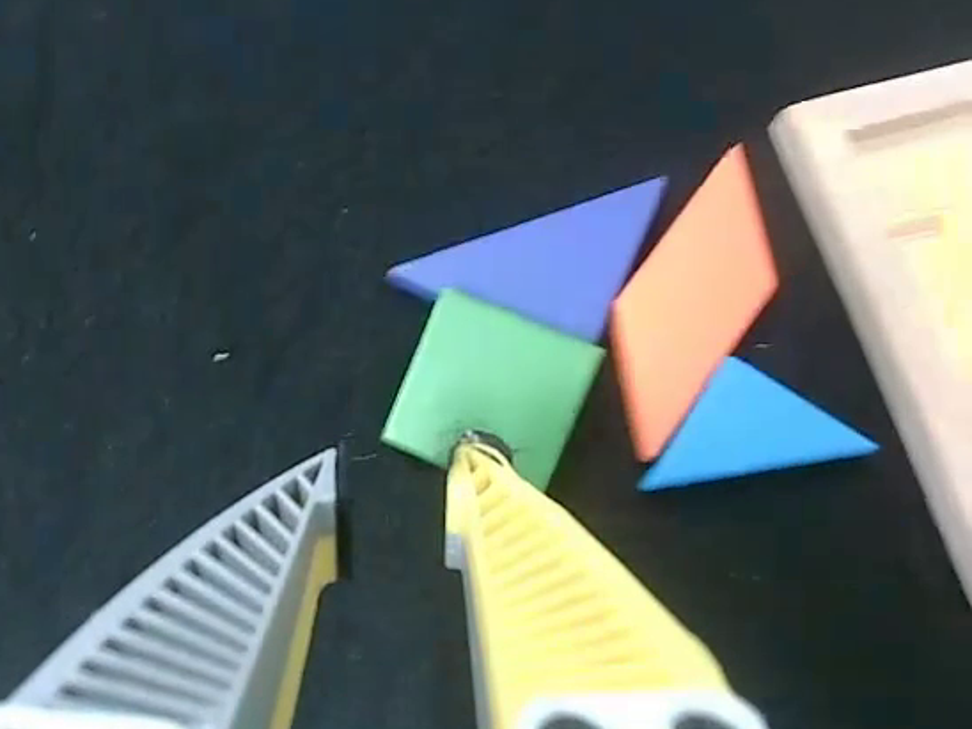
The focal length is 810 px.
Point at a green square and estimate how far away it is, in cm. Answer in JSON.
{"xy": [495, 389], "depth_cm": 15.9}
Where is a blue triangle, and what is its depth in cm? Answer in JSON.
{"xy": [742, 433], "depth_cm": 16.0}
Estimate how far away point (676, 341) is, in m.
0.166
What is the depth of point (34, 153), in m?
0.193
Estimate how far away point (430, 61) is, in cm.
19.6
